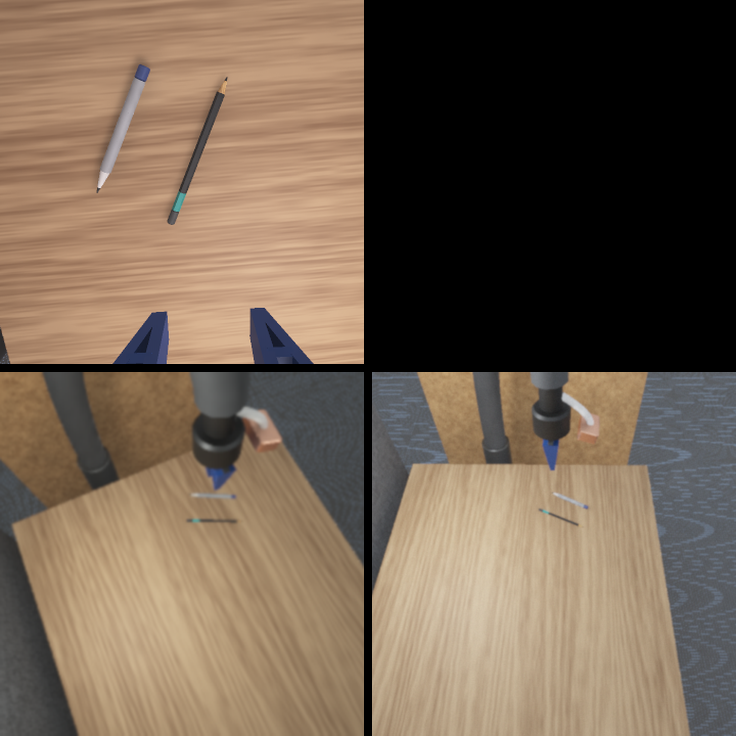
Q: Along the viewing direction, how far away is the pencil at pixel (197,154), in cm? Just the number.
A: 30.0
Q: Using depth, how far is the pencil at pixel (197,154) from the pen at pixel (123,123), in cm? Just the number.
A: 6.9
Q: Estimate the camera's range to the pen at pixel (123,123). (in cm) Just the number.
A: 29.4
